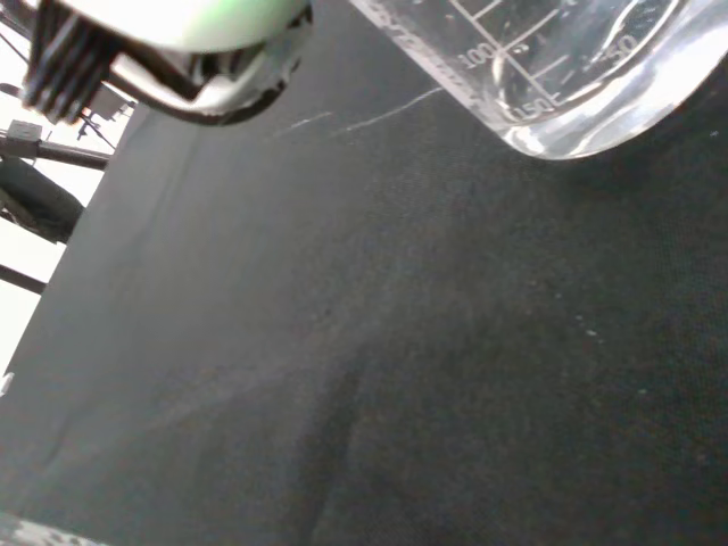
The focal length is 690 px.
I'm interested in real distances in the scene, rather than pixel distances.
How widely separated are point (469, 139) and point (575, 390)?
92 mm

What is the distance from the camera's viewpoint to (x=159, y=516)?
0.230 meters

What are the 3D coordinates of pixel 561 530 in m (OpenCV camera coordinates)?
(0.032, 0.043, 0.116)

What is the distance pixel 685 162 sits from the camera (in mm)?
135

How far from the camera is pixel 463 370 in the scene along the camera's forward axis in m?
0.152

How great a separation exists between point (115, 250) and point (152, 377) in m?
0.208

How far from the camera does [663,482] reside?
0.107 m

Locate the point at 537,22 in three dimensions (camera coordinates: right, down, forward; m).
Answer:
(0.033, -0.050, 0.137)

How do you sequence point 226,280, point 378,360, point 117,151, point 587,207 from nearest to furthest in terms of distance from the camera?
point 587,207 < point 378,360 < point 226,280 < point 117,151

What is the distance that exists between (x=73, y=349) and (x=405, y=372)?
0.328m

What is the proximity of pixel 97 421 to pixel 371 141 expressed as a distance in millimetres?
192

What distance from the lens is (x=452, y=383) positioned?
0.503 ft

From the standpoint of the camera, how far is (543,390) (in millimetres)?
133

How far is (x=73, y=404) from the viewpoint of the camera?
1.232ft

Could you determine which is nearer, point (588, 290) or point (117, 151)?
point (588, 290)

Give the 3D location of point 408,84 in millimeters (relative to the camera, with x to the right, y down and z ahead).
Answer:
(15, -67, 246)

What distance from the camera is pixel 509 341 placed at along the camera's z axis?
14.6 cm

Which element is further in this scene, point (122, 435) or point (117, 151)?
point (117, 151)

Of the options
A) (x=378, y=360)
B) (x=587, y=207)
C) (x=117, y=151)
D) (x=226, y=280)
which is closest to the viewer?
(x=587, y=207)

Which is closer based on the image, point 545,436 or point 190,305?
point 545,436

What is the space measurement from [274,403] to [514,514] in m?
0.100

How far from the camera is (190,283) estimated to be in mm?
325

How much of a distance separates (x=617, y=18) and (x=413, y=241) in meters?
0.078
